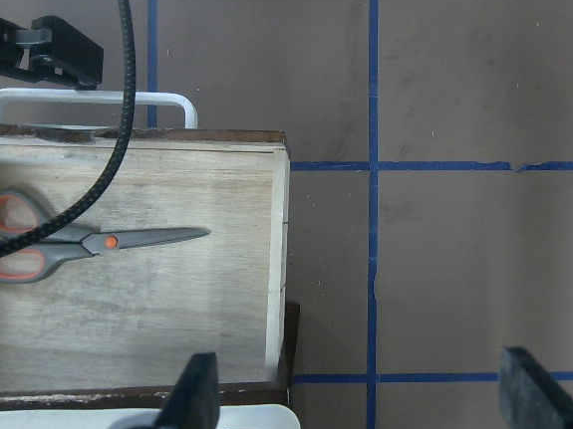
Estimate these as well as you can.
Give the along-axis distance from the fingertip plane to the handle at (12,94).
21.2 centimetres
To aim at the handle at (12,94), where should the TCP go, across and up or down?
Left by 25.6 centimetres / up by 11.5 centimetres
